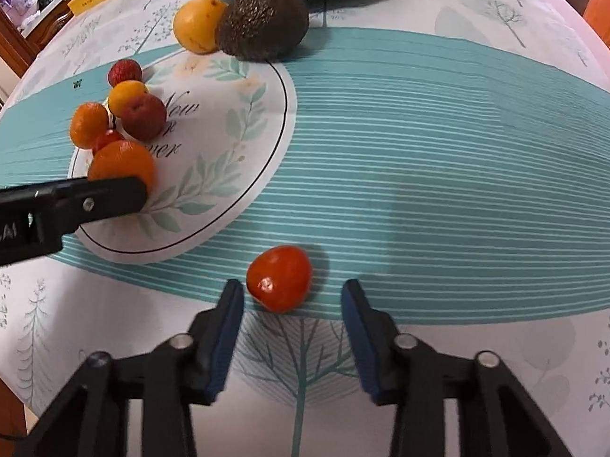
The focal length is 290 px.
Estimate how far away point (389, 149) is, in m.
0.158
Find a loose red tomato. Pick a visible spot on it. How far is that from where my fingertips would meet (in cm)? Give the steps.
Where the fingertips would meet: pixel (294, 290), depth: about 12.9 cm
Loose red tomato: pixel (279, 277), depth: about 11.8 cm
Ahead = object depth - fingertip depth = 11.8 - 12.9 = -1.1 cm
Right of the fingertips: about -0.6 cm
Down from the fingertips: about -0.9 cm
Total distance = sqrt(ahead^2 + right^2 + down^2) = sqrt((-1.1)^2 + (-0.6)^2 + (-0.9)^2) = 1.5 cm
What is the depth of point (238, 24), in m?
0.167
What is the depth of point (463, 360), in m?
0.068
